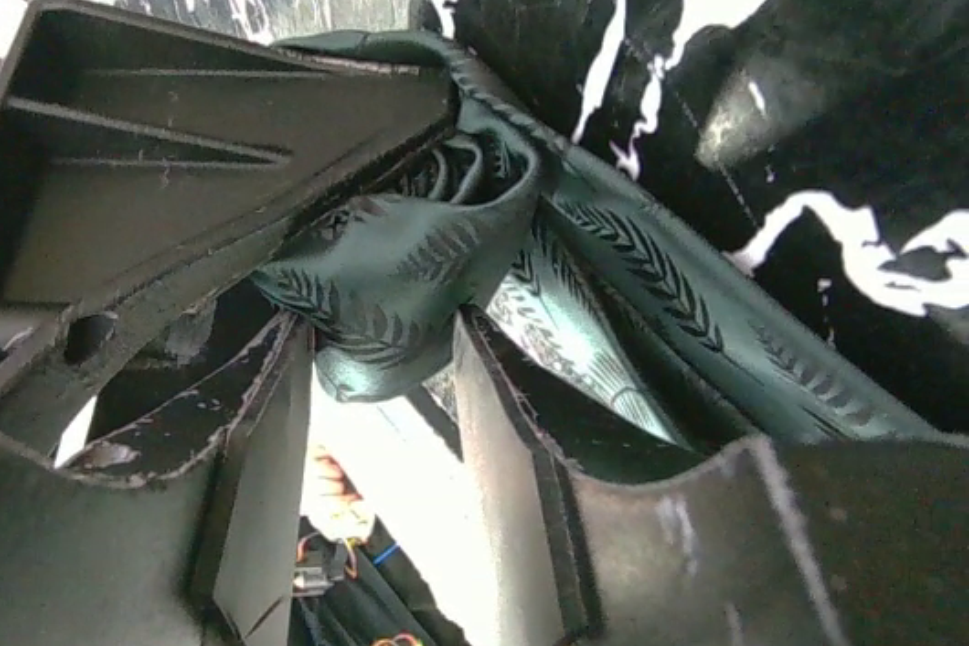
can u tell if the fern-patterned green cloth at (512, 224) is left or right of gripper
Right
